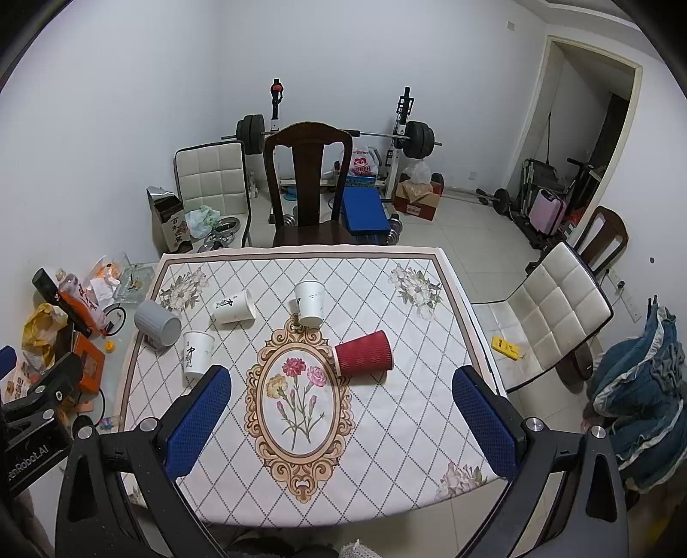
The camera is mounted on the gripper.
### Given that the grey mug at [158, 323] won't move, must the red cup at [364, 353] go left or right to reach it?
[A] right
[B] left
B

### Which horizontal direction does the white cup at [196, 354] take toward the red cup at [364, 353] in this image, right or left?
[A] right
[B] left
A

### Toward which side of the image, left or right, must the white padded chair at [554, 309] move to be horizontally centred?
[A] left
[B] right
A

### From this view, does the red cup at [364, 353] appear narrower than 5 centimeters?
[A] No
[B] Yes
A

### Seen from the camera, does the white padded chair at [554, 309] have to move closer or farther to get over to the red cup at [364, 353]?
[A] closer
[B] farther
A

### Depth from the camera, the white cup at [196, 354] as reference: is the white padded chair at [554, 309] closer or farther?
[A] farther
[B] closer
A

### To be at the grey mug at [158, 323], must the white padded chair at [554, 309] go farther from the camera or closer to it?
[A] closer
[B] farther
A

